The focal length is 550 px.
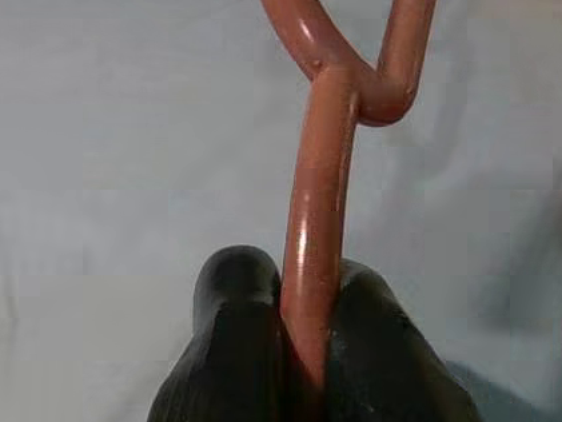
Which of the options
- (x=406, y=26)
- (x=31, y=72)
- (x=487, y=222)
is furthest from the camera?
(x=31, y=72)

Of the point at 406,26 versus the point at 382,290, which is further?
the point at 406,26

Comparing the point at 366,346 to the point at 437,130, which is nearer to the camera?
the point at 366,346

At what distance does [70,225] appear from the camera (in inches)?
7.74

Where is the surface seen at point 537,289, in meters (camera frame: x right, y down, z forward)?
(0.072, 0.022, 0.155)

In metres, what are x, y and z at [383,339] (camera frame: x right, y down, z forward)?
(0.012, 0.016, 0.065)

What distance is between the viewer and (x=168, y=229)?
190 millimetres

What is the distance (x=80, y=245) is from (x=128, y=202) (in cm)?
2.7

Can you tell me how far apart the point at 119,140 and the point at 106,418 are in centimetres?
14.4

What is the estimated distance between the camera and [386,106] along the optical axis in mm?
95

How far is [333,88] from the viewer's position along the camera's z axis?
87 millimetres

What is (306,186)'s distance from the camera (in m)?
0.080

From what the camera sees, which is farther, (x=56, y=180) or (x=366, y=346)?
(x=56, y=180)

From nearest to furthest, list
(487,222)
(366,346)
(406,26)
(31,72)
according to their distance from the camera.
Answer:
(366,346), (406,26), (487,222), (31,72)

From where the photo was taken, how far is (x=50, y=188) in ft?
0.715

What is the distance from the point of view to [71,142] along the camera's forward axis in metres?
0.248

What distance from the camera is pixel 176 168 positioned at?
22.1cm

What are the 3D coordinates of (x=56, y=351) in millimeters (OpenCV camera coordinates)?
(-64, 40, 149)

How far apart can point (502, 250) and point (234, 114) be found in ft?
0.447

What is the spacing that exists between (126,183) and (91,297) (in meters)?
0.063

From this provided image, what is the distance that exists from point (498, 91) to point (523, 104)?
0.015 meters

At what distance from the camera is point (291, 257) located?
0.077m

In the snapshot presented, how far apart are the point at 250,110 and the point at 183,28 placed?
129mm
